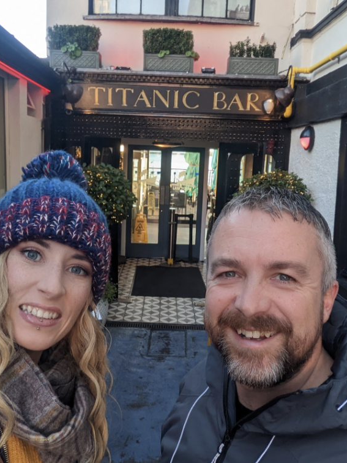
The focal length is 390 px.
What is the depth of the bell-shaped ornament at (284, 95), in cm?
549.2
